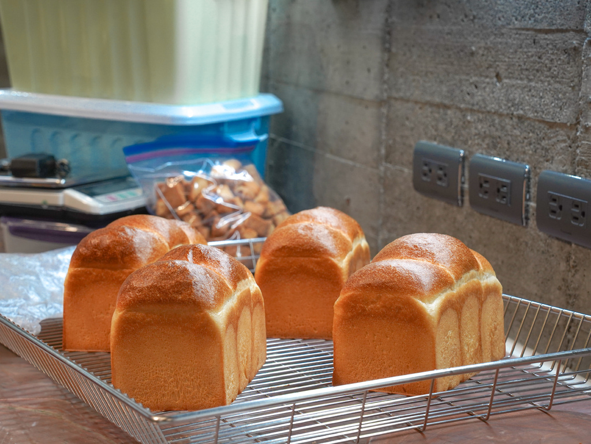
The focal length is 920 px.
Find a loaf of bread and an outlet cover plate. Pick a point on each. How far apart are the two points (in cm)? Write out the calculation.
Loaf of bread: at (418, 314), depth ≈ 88.8 cm
Outlet cover plate: at (499, 188), depth ≈ 111.9 cm
Difference across the image ≈ 18.3 cm
Depth difference = 111.9 - 88.8 = 23.1 cm
Distance = √(difference across the image² + depth difference²) = √(18.3² + 23.1²) = 29.5 cm
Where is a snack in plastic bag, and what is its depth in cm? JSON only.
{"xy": [207, 187], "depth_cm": 131.8}
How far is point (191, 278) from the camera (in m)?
0.881
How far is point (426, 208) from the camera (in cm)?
126.8
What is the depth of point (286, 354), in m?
0.988
